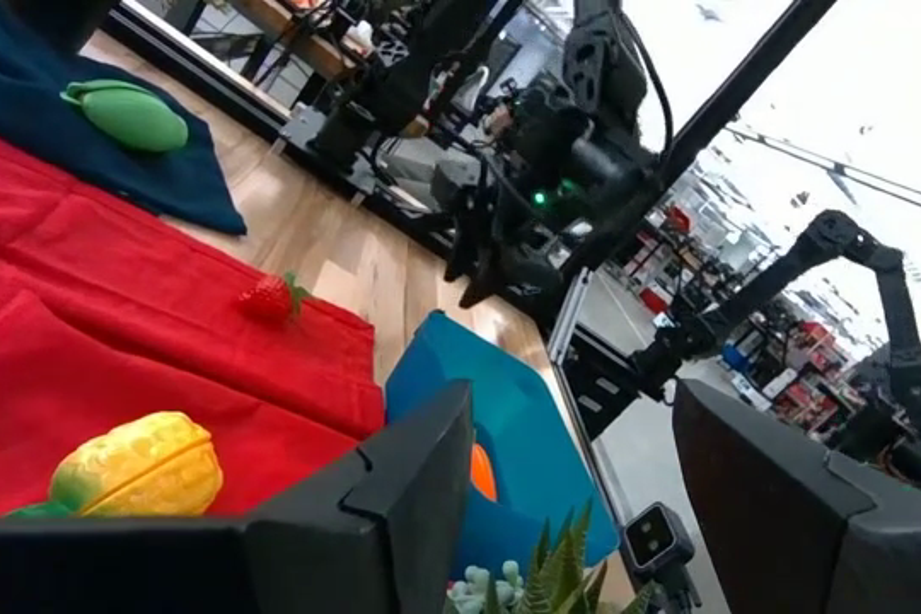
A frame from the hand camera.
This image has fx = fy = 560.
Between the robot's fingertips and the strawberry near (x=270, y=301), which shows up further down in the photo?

the robot's fingertips

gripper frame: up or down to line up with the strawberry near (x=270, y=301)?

down

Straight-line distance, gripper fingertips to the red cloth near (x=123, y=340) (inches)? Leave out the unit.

11.2

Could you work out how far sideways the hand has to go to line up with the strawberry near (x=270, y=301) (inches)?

left: 7.7

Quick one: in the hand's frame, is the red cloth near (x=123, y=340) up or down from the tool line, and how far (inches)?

down: 2.2

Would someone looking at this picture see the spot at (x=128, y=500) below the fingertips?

yes

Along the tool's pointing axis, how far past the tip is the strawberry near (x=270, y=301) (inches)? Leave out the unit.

10.6

